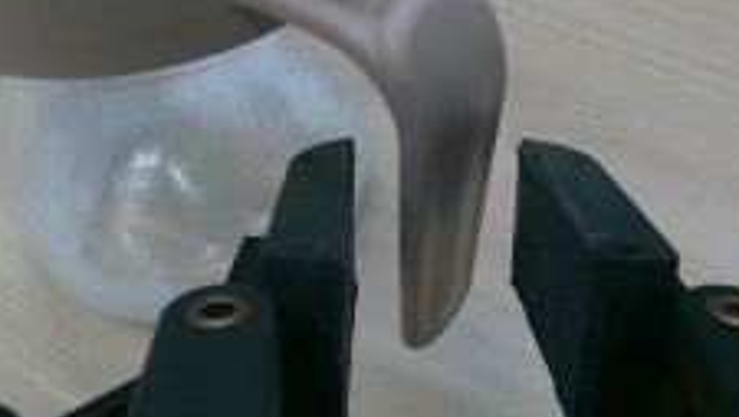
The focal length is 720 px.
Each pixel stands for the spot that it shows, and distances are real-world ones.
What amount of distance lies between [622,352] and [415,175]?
0.029m

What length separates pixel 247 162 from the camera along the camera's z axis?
6.37 inches

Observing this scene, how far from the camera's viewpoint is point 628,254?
72mm

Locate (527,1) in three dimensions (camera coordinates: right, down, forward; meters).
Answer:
(0.048, -0.063, 0.213)

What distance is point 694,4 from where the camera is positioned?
8.44 inches

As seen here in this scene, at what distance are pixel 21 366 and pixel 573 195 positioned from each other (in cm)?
11.8

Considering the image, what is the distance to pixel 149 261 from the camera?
0.498ft

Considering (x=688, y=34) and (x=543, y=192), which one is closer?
(x=543, y=192)

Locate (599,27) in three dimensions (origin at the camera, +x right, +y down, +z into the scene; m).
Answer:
(0.068, -0.054, 0.207)

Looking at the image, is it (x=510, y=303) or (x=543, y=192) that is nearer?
(x=543, y=192)

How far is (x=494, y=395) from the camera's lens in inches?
5.72

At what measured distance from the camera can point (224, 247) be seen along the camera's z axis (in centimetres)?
15.5

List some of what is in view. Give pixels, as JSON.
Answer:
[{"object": "jar", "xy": [93, 8]}]

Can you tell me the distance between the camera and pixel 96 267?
15.4 cm

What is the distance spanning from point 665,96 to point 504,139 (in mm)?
49

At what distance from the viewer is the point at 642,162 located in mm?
179

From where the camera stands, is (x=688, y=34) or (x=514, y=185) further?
(x=688, y=34)
